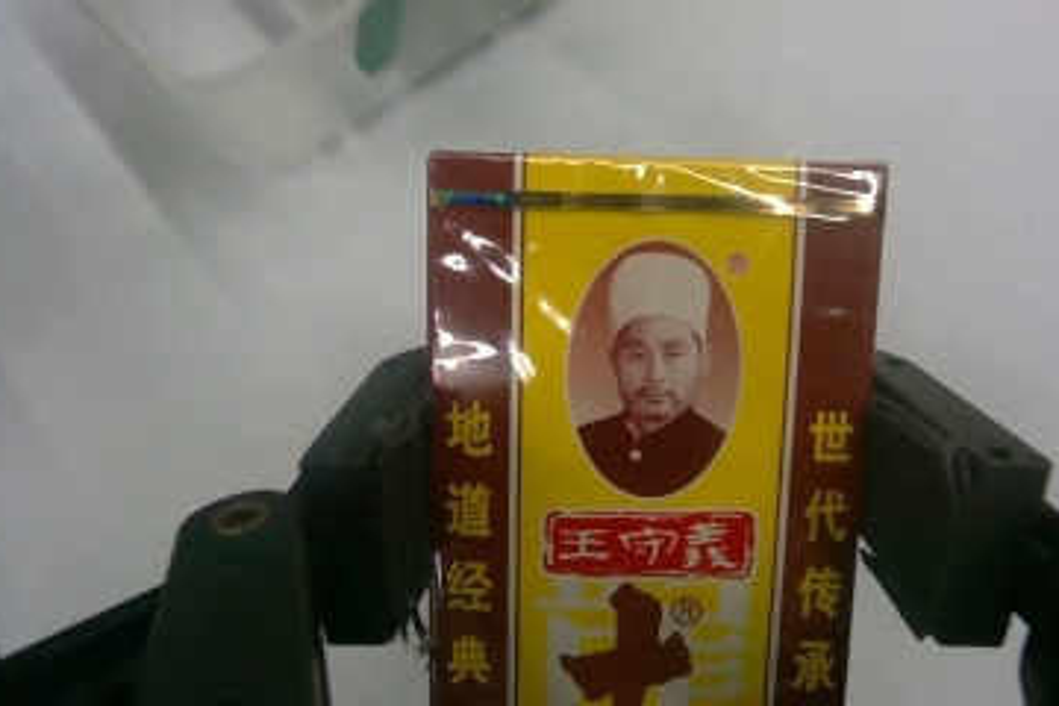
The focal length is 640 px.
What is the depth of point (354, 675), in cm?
17.0
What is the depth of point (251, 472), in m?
0.194
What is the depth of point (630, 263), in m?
0.080
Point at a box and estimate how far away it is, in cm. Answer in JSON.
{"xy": [654, 286], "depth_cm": 8.0}
